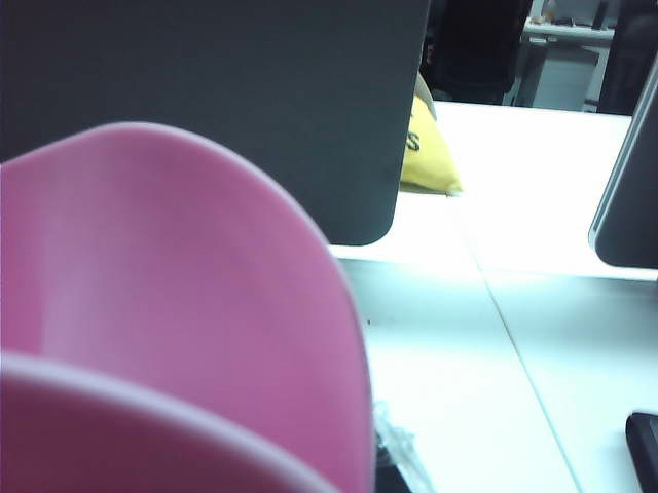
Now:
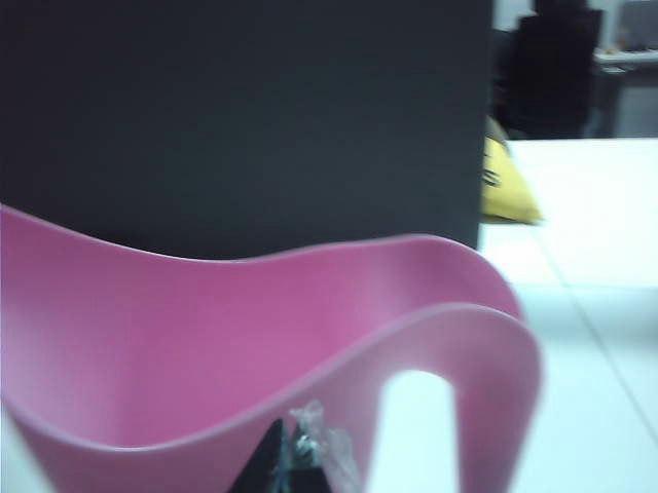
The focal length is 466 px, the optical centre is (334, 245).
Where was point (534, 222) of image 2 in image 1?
[452, 193]
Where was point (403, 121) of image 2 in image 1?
[304, 56]
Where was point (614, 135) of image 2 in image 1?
[535, 105]
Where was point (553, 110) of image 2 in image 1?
[479, 75]
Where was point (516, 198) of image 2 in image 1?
[435, 165]
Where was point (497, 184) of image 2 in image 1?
[415, 147]
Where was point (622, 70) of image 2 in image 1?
[547, 41]
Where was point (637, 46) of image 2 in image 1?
[563, 19]
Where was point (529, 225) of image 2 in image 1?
[446, 195]
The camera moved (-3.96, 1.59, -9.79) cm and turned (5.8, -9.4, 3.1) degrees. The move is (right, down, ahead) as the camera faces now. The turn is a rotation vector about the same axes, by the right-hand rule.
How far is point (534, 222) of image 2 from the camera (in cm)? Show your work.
In image 1: (452, 193)
Lens distortion: small
Without the rotation = (452, 193) rotated by (-5.8, 9.4, -3.1) degrees = (535, 230)
Shift in y = 230 − 222 = 8 px, too small to triangulate
Estimated depth ≈ 72.2 cm
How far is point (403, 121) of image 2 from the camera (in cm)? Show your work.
In image 1: (304, 56)
Lens distortion: small
Without the rotation = (304, 56) rotated by (-5.8, 9.4, -3.1) degrees = (372, 109)
Shift in x = 372 − 403 = -31 px
Pixels from centre = 372 − 334 = 38 px
Depth = (focal length × move right − pixels from centre × move ahead) / shift = (466 × (-3.96) − 38 × (-9.79)) / (-31) = (-1845.36 − (-372.02)) / (-31) = -1473.34 / (-31) = 47.5 cm
